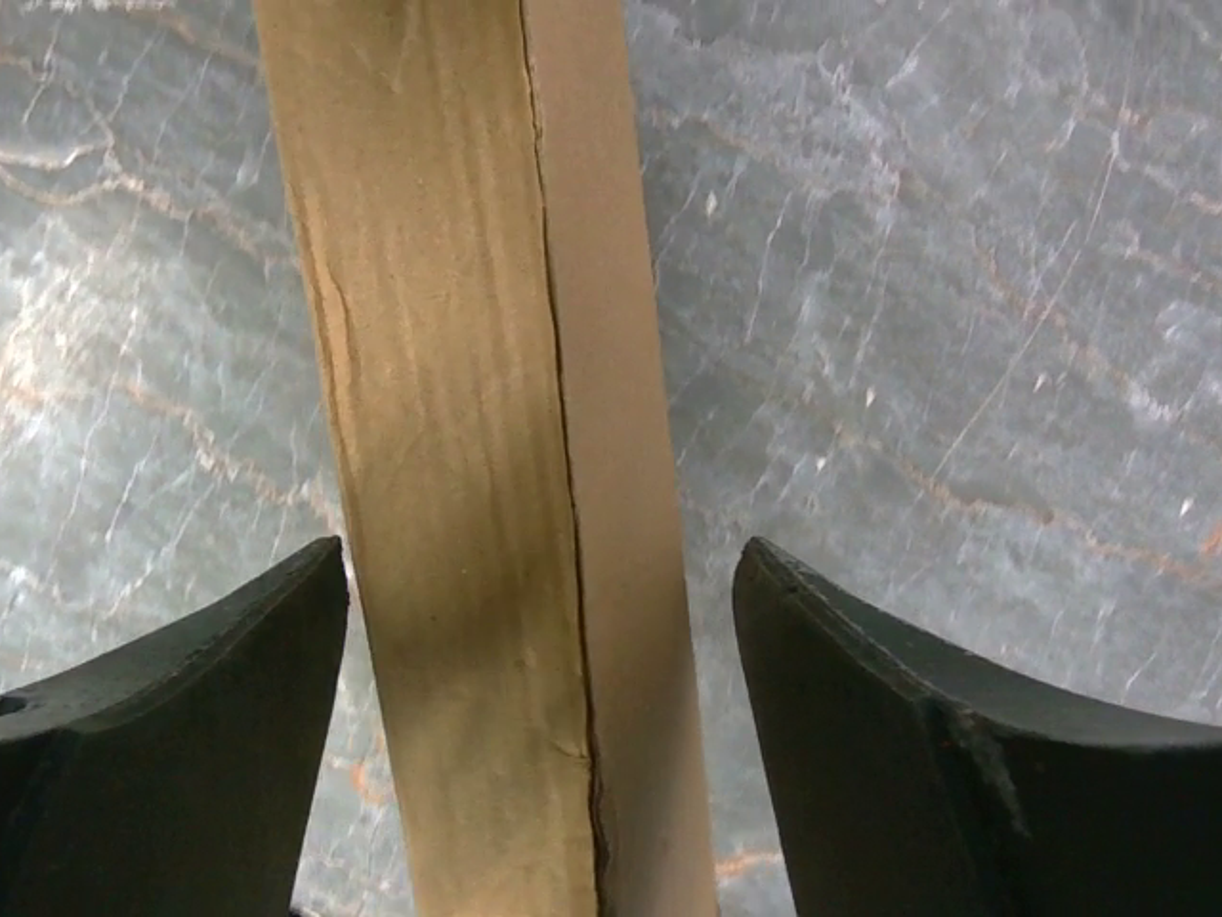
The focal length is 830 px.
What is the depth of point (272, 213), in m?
0.203
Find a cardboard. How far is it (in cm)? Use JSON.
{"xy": [453, 106], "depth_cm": 11.6}
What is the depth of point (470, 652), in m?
0.128
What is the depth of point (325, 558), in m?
0.133
